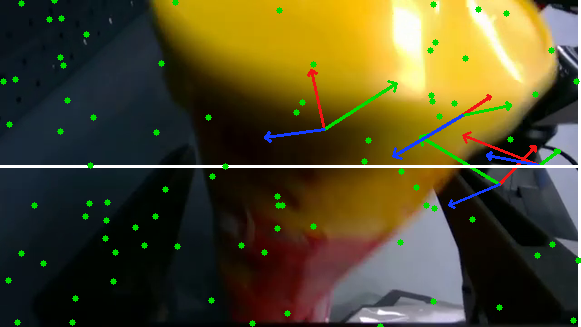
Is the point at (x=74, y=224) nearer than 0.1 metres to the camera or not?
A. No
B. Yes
A

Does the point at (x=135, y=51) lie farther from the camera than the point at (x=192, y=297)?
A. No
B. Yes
B

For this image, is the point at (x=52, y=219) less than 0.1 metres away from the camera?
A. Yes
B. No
B

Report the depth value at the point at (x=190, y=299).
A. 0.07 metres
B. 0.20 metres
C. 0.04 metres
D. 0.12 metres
B

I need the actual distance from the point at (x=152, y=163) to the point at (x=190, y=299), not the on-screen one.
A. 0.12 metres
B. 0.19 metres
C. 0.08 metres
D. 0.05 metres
A

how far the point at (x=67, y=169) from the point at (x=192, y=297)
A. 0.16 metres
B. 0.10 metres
A

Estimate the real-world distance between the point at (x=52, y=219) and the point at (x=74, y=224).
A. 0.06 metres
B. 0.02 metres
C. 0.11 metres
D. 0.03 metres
B

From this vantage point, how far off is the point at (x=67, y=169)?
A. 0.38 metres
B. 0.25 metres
B

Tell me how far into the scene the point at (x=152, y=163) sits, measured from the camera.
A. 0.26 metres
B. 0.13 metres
A

